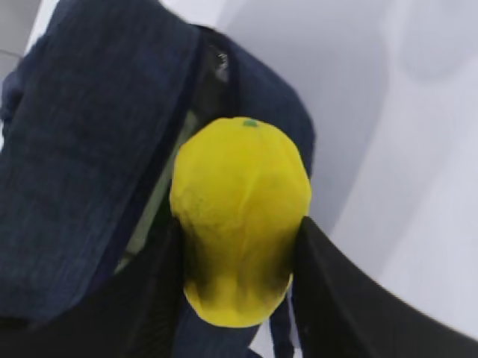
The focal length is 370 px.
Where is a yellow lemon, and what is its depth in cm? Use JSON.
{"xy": [241, 193], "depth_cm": 10.3}
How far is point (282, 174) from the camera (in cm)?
10.8
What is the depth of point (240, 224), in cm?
10.4
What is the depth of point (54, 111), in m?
0.137
